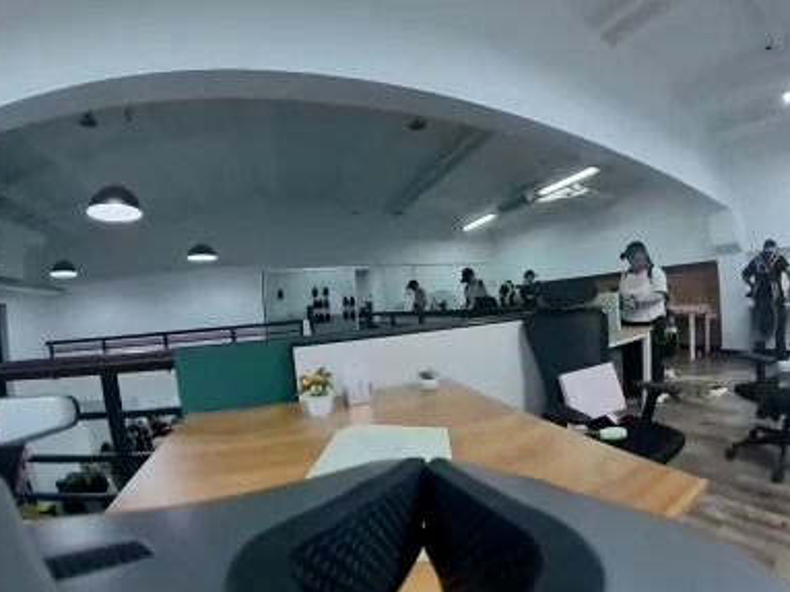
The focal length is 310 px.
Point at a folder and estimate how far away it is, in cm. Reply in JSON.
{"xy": [380, 448], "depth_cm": 54.6}
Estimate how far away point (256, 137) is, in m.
3.63
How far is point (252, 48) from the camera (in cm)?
103.3
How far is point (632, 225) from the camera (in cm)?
477.5
